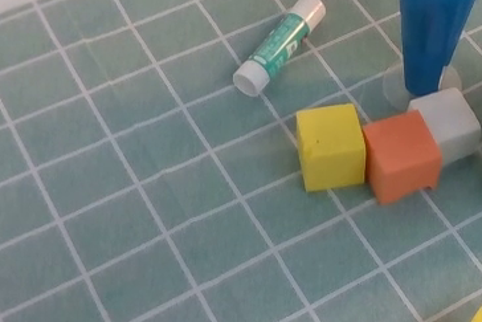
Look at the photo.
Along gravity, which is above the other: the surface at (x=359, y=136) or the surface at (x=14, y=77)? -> The surface at (x=359, y=136)
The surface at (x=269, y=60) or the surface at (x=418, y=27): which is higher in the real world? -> The surface at (x=418, y=27)
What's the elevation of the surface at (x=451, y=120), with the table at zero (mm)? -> 29 millimetres
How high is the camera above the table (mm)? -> 403 millimetres
